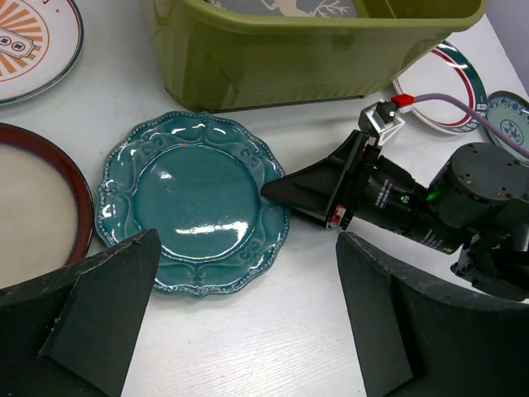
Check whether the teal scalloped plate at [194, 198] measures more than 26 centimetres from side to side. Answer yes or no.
No

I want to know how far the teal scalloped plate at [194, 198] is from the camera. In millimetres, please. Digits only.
355

